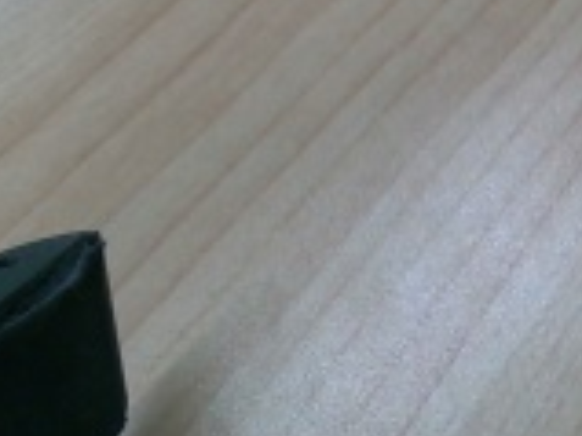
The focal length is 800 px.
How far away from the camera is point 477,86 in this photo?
129mm

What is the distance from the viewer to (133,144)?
135mm

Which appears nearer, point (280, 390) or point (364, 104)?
point (280, 390)

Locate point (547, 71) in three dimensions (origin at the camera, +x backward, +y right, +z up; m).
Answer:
(-0.128, 0.042, 0.024)

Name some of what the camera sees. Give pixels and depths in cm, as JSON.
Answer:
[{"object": "counter", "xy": [452, 108], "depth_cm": 12.7}]

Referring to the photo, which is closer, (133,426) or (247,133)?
(133,426)

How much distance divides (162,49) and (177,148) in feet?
0.068

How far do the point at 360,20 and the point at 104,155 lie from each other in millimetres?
48

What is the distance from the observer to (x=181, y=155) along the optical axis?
132 mm

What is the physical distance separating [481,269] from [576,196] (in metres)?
0.019

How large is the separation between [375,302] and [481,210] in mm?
21

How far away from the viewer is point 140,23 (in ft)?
0.482

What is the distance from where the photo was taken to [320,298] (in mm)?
116

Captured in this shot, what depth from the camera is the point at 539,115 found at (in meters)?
0.124

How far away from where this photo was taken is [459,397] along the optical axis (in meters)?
0.105

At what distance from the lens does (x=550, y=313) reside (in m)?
0.108

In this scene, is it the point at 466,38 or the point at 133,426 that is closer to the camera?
the point at 133,426

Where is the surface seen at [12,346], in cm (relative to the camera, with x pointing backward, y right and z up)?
(-7.4, -2.3, -1.1)
